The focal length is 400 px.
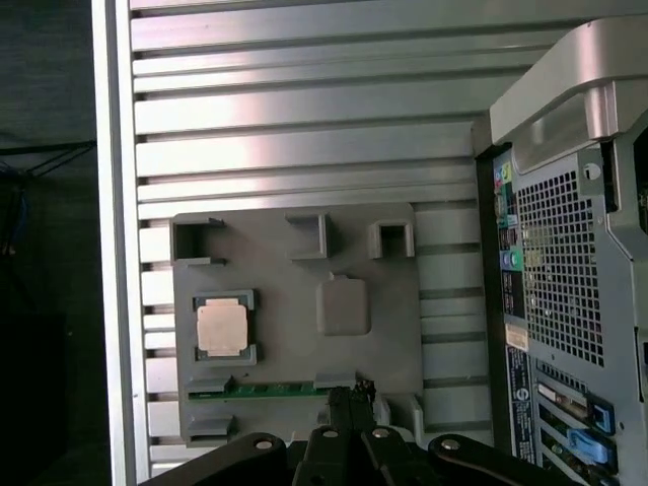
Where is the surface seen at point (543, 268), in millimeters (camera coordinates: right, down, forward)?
(151, 17, 275)

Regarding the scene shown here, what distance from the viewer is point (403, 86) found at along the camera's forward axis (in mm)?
367

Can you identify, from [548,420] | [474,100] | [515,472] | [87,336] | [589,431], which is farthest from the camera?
[87,336]

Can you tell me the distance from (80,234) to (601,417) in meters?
1.367

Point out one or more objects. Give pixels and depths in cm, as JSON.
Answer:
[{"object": "narrow green memory stick", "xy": [269, 387], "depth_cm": 34.6}, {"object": "cpu", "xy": [225, 326], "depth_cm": 34.3}, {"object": "dull grey moulded fixture plate", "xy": [385, 293], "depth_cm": 35.6}]

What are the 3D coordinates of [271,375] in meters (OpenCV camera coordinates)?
(-0.047, 0.118, 0.356)

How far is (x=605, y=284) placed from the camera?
209mm

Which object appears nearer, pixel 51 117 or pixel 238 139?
pixel 238 139

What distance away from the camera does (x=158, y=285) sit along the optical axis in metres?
0.368

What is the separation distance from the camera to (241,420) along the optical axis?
0.355m

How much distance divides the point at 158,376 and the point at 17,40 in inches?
57.29

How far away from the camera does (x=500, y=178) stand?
0.331 meters

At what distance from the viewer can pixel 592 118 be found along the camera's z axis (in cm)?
20.5

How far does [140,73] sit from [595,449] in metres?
0.452

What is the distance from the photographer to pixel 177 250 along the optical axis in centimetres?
32.8

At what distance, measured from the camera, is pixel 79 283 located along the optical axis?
4.018ft

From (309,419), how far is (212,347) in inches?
4.21

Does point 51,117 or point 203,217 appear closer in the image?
point 203,217
